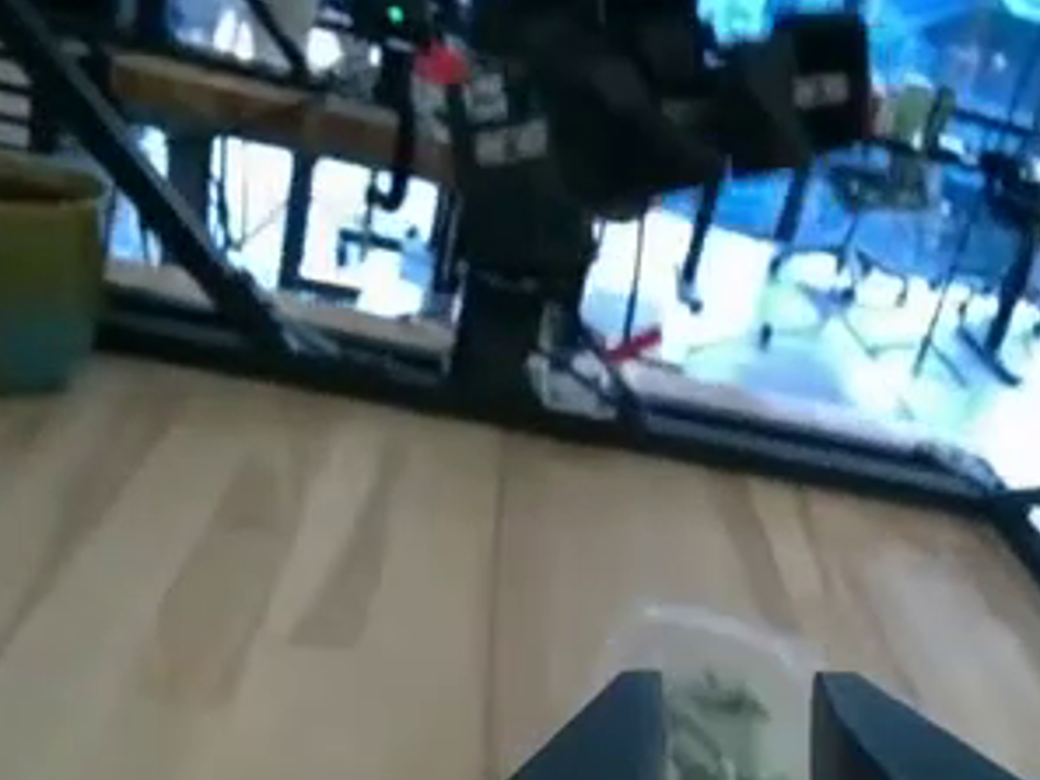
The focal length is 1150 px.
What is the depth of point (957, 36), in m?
4.113
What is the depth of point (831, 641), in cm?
59.9
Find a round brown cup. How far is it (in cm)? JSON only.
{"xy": [15, 253], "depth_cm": 55.5}
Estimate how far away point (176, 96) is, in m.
1.551
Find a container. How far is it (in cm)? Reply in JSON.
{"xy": [733, 774], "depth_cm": 42.3}
